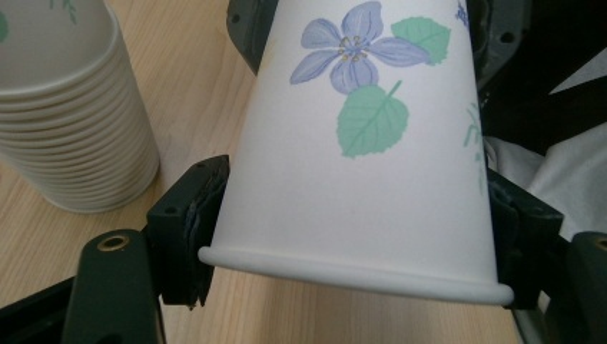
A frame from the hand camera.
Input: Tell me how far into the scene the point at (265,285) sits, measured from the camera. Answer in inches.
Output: Depth: 7.4 inches.
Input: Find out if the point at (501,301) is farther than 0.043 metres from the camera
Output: yes
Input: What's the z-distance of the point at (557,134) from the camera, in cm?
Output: It's roughly 31.4 centimetres from the lens.
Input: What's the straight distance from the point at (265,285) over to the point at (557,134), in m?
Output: Somewhere around 0.328 metres.
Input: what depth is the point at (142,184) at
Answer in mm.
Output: Close to 196 millimetres.
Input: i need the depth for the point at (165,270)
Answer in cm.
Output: Estimated at 7.2 centimetres.
